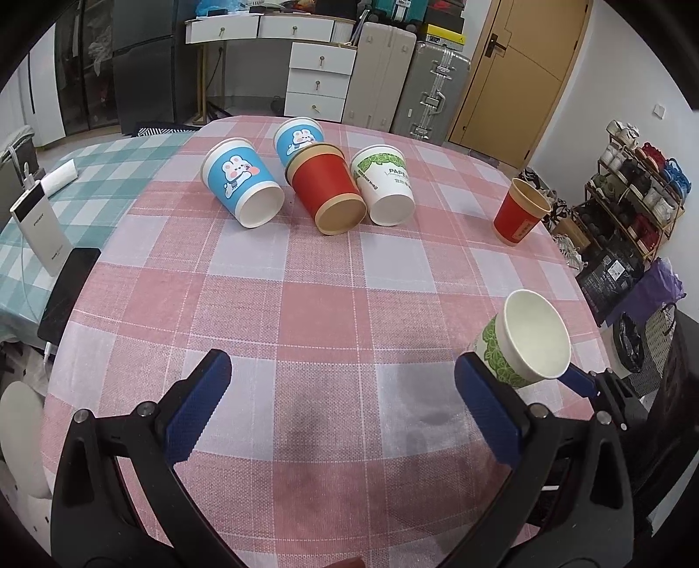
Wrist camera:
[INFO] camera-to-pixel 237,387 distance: 6.9 in
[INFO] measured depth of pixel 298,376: 7.5 in
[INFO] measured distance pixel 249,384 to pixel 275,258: 4.9 in
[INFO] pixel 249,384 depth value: 7.0 in
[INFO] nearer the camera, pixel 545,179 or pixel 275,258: pixel 275,258
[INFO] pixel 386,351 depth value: 8.6 in
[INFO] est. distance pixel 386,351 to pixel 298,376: 3.0 in
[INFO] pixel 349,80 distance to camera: 49.0 in
